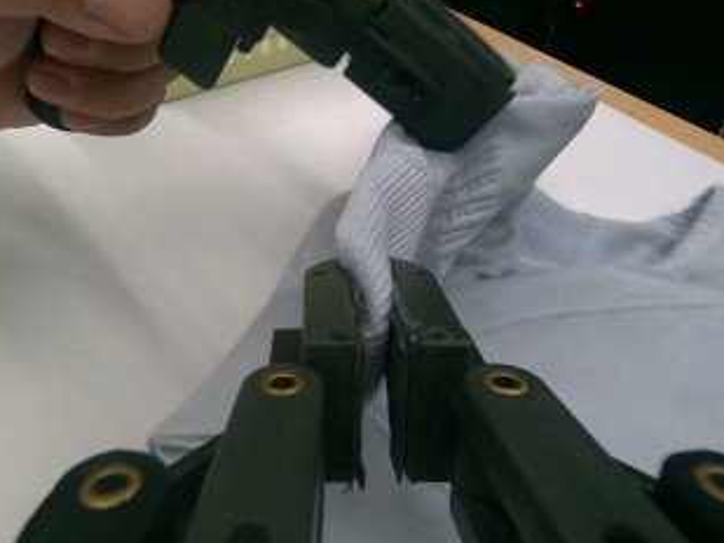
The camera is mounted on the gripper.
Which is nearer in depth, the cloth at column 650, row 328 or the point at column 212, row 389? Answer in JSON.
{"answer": "point at column 212, row 389"}

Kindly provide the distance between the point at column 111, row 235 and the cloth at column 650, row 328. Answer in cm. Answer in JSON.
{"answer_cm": 24.9}

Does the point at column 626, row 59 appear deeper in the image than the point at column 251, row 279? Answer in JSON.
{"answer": true}

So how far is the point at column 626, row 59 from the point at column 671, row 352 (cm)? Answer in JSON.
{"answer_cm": 187.2}

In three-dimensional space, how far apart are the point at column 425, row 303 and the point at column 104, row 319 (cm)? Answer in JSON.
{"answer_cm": 16.2}

